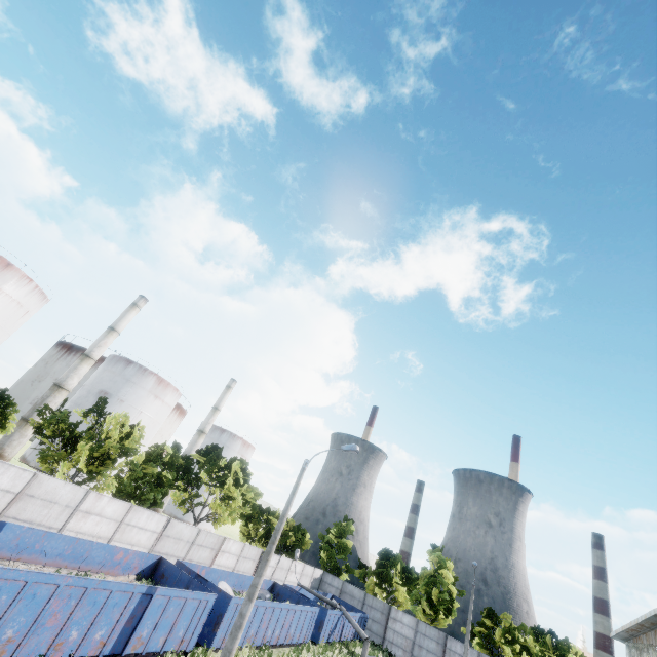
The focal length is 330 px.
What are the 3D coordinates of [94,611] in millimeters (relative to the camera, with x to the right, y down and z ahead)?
(-7781, 9423, 10945)

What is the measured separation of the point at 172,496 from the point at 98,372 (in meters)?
32.1

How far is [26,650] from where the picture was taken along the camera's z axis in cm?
942

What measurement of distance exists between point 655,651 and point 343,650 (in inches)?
856

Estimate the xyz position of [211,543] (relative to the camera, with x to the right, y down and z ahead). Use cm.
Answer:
(-854, 1576, 2408)

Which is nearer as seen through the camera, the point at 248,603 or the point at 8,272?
the point at 248,603

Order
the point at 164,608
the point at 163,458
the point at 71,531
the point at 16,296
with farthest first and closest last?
the point at 16,296
the point at 163,458
the point at 71,531
the point at 164,608

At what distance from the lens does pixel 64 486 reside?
52.4ft

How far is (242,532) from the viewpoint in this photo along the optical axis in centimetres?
3272

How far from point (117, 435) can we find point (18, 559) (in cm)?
779

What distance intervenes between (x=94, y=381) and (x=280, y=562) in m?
37.8

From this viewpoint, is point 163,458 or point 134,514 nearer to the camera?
point 134,514

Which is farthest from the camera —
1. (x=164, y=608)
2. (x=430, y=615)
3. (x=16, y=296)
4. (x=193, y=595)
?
(x=16, y=296)

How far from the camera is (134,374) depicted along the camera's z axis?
164 feet

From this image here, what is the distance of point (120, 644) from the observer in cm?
1177

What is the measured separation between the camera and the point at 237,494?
28.6m

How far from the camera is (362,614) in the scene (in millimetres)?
32062

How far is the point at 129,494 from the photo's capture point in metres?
24.1

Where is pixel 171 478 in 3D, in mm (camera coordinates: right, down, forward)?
(-12160, 11681, 25516)

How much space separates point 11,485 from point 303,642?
21.0 metres

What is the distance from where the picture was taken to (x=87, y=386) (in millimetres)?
48844

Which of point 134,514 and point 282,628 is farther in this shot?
point 282,628

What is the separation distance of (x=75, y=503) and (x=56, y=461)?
3.96 meters
